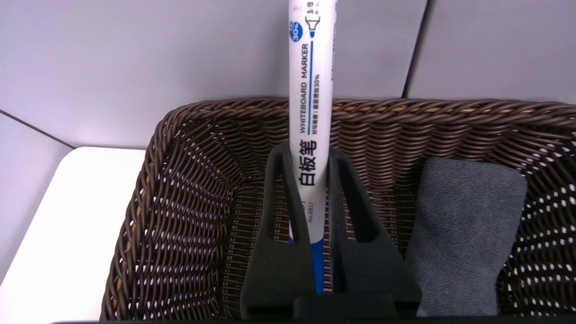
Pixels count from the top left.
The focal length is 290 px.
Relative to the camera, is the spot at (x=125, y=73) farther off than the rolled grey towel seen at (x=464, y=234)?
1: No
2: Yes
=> 2
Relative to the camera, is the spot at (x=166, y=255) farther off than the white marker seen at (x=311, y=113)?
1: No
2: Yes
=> 2
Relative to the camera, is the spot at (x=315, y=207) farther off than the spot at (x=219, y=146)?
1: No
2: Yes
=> 1
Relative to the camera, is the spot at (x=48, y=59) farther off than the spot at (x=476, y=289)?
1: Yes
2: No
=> 1
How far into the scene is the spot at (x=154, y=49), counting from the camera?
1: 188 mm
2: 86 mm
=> 1
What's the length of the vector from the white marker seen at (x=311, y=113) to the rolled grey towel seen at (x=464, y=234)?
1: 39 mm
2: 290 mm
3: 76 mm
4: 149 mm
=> 4
